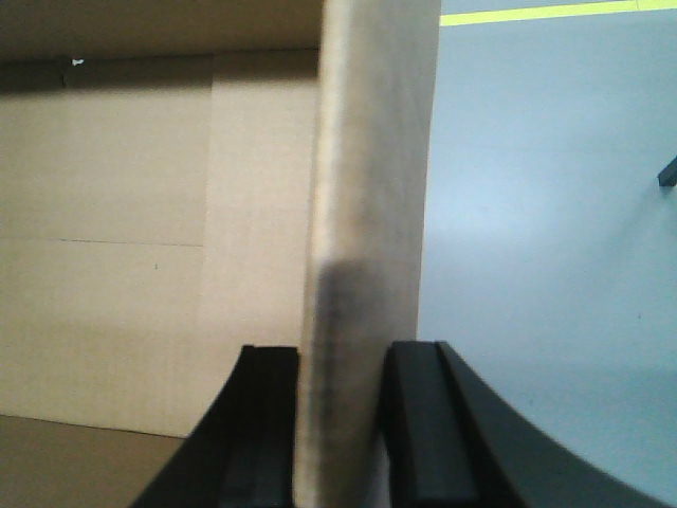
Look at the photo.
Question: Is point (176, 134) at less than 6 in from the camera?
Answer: no

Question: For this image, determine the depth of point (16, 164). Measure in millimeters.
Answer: 386 mm

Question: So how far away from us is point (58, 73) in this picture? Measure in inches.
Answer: 15.0 in

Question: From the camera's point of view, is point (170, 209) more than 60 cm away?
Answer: no

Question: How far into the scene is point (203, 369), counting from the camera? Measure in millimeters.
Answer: 332 mm

